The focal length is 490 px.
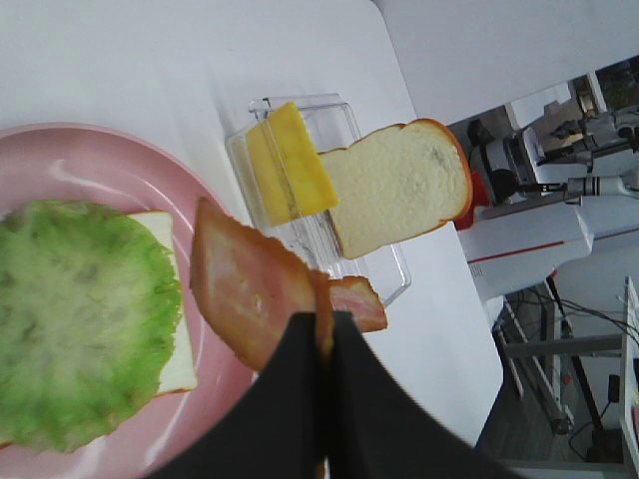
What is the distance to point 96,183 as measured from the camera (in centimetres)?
28.9

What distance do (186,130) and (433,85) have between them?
1.628 ft

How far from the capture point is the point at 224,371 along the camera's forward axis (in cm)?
31.7

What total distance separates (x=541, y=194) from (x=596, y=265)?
6.150 feet

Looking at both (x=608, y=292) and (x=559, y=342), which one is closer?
(x=559, y=342)

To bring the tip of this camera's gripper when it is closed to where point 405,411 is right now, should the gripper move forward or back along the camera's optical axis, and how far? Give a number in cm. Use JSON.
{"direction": "back", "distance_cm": 4.5}

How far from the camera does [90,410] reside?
236mm

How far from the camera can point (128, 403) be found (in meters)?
0.25

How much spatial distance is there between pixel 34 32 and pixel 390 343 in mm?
411

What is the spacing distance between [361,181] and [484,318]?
0.40 m

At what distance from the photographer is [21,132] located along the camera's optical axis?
24.1cm

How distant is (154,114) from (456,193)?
25.0 cm

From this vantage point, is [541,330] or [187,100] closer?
[187,100]

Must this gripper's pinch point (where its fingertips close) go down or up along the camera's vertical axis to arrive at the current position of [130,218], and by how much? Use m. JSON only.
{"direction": "up", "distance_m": 0.032}

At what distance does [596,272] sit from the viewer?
11.195 ft

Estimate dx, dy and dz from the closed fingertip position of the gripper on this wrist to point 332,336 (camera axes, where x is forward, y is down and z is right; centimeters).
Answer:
(-1.8, -0.7, 0.3)

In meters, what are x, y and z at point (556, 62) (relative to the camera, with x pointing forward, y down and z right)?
(0.677, -0.212, 0.325)

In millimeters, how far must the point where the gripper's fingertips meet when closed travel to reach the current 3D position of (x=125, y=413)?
173

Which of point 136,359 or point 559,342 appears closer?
point 136,359

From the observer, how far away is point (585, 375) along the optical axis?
3.87 m

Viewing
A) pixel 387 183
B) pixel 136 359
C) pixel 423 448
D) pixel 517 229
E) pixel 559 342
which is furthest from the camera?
pixel 559 342

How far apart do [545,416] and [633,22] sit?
314.0 centimetres

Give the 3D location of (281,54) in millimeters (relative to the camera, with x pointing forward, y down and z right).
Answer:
(489, -162, -36)

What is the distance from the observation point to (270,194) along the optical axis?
382 millimetres

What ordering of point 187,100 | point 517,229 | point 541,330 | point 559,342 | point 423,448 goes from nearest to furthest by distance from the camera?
point 423,448, point 187,100, point 517,229, point 559,342, point 541,330

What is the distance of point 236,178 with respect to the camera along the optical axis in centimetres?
39.5

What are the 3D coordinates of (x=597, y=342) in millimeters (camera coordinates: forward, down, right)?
(2590, 651, 1457)
